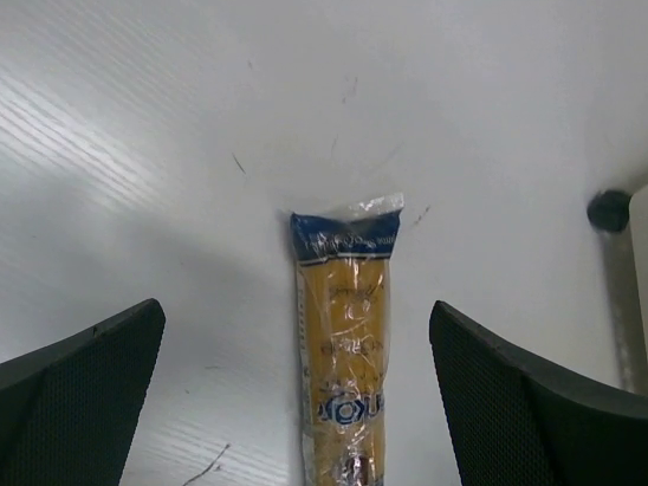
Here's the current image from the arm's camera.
the dark shelf wheel depth value (inches) = 17.2
d(the spot at pixel (634, 117), the spot at pixel (182, 441)) (inches) = 19.9
